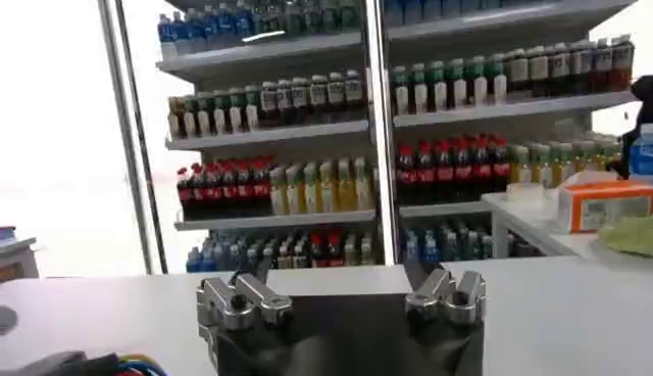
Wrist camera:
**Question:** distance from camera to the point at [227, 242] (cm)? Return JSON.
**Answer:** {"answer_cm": 155}

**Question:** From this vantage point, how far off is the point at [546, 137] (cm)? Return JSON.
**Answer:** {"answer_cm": 154}

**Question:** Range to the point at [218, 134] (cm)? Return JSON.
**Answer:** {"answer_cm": 146}

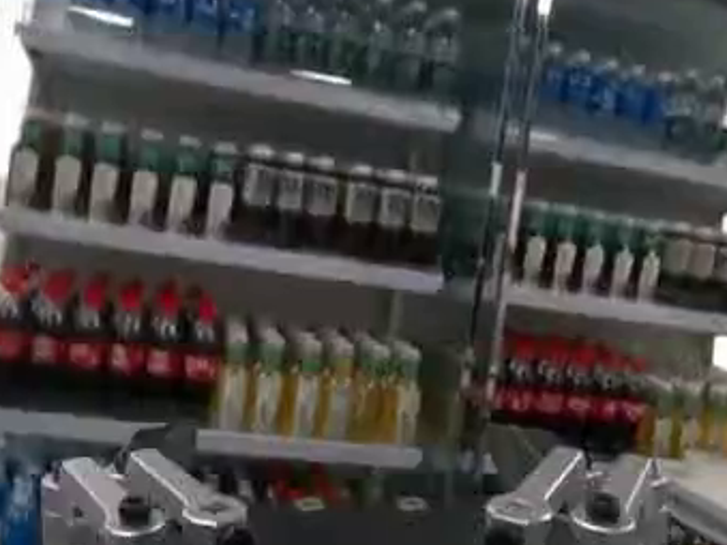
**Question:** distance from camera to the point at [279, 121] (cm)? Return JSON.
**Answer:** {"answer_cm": 161}

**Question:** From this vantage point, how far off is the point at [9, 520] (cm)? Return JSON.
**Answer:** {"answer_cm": 123}

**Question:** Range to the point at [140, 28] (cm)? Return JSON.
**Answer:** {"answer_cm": 135}

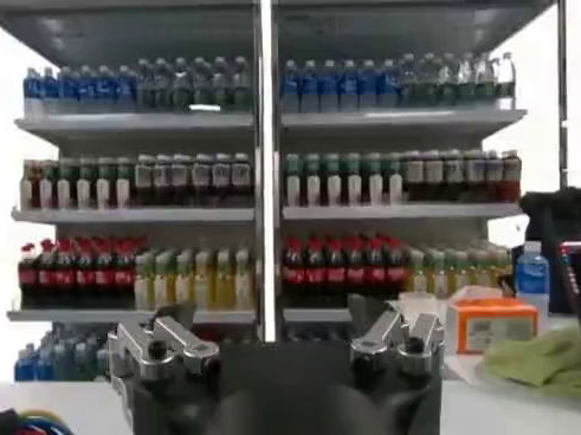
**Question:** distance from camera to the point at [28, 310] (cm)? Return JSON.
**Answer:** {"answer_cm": 131}

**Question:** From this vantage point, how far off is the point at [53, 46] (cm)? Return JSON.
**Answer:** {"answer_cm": 161}

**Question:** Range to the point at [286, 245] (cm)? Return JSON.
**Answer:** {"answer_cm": 141}

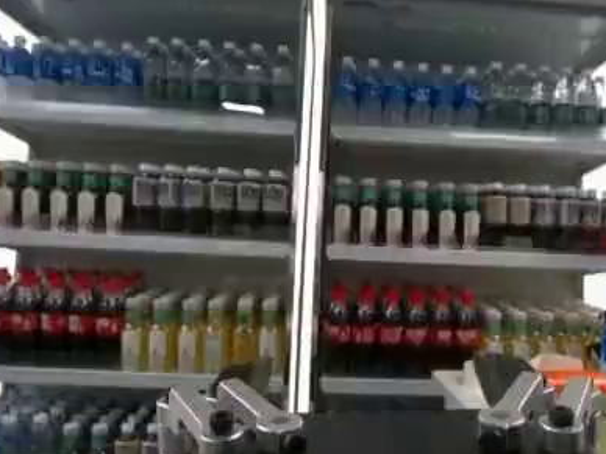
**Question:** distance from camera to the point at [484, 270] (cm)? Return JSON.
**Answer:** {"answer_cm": 168}

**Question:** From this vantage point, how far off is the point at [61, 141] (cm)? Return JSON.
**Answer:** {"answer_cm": 176}

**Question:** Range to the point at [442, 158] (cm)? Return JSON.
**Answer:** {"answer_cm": 162}

